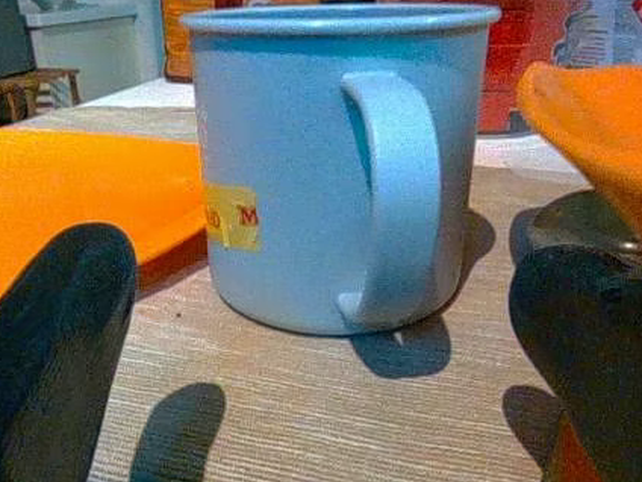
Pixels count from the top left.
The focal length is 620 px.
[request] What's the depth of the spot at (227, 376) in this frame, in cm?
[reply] 14.5 centimeters
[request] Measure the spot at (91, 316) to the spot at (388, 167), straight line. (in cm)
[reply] 5.7 centimeters
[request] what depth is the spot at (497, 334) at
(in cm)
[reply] 16.0 centimeters
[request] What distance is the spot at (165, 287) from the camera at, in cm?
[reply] 18.4 centimeters
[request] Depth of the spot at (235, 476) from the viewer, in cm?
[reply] 11.8 centimeters
